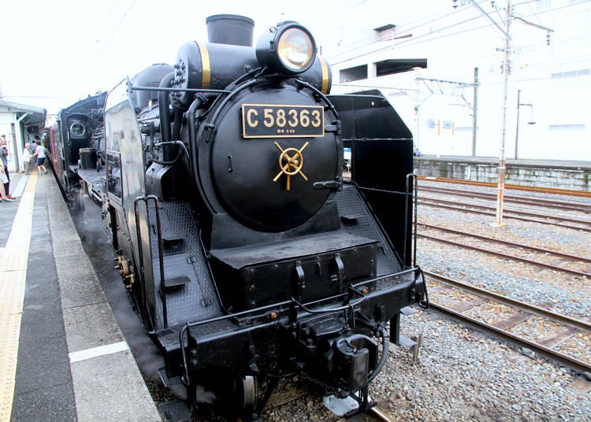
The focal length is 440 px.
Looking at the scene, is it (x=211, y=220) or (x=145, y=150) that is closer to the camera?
(x=211, y=220)

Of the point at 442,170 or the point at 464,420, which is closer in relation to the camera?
the point at 464,420

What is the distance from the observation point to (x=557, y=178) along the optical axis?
15523 mm

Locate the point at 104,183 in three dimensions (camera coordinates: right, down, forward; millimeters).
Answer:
(-2427, -355, 5598)

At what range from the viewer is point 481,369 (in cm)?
372

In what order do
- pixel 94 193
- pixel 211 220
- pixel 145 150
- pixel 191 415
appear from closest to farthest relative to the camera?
1. pixel 191 415
2. pixel 211 220
3. pixel 145 150
4. pixel 94 193

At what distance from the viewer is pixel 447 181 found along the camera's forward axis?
18.8 m

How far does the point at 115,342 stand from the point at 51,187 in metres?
13.7

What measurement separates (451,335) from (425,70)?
26386mm

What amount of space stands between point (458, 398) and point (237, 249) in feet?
6.56

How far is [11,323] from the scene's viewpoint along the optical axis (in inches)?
171

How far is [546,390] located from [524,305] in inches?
66.0

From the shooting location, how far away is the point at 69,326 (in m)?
4.25

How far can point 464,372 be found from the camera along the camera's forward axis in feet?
12.0

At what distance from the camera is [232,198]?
3211 millimetres

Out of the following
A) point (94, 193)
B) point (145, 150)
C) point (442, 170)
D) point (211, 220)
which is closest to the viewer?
point (211, 220)

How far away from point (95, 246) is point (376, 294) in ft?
21.3

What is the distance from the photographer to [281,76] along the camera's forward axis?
332 cm

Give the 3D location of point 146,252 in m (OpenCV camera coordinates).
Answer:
(-0.95, 0.26, 2.82)

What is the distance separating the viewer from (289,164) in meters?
3.32

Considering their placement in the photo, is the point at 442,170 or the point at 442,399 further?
the point at 442,170

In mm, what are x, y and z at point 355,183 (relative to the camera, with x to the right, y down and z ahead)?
(613, -276, 4480)

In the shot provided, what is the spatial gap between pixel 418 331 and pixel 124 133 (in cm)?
327
